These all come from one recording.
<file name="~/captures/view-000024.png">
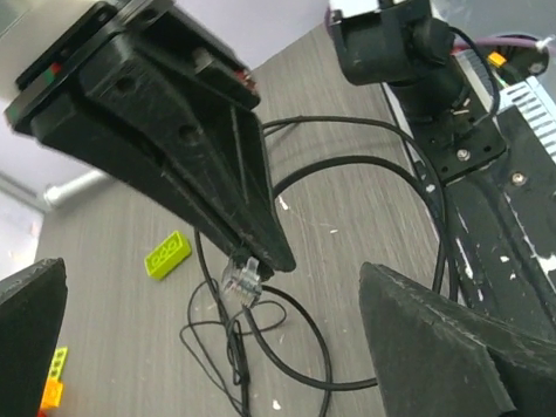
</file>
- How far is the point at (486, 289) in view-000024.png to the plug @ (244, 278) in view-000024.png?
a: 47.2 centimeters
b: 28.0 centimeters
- b: 28.0 centimeters
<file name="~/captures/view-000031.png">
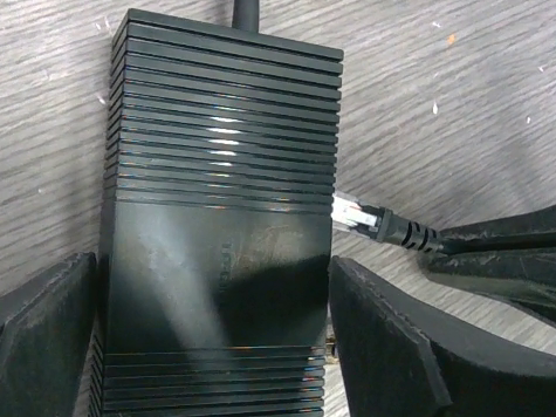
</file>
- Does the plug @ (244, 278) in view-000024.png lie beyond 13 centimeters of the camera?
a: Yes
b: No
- a: Yes
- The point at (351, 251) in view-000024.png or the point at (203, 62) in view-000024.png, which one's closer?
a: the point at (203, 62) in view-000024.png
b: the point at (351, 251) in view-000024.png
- a: the point at (203, 62) in view-000024.png
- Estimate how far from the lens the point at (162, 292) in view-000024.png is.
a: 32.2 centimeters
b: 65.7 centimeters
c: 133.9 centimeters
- b: 65.7 centimeters
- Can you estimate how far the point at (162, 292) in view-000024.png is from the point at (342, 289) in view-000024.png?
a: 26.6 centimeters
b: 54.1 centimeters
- a: 26.6 centimeters
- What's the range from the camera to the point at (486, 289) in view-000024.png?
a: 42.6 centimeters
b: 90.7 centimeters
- a: 42.6 centimeters
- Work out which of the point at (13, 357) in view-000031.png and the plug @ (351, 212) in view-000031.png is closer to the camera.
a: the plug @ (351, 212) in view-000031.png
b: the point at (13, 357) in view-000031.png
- b: the point at (13, 357) in view-000031.png
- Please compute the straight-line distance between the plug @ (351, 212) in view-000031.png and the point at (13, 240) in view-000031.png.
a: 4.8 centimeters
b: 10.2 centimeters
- b: 10.2 centimeters
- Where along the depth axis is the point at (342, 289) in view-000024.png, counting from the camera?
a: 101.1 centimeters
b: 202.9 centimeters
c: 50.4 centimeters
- c: 50.4 centimeters
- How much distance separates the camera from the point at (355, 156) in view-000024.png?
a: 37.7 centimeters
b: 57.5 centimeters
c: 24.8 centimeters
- b: 57.5 centimeters
